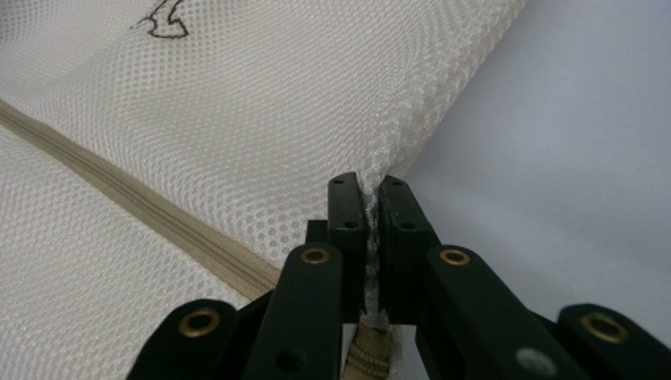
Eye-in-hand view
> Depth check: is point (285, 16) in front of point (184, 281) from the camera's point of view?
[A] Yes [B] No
B
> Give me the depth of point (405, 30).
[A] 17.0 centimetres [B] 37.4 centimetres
A
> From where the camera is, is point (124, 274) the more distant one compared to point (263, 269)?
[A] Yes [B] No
A
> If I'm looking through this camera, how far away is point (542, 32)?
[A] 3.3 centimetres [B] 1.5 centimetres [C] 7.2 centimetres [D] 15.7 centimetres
D
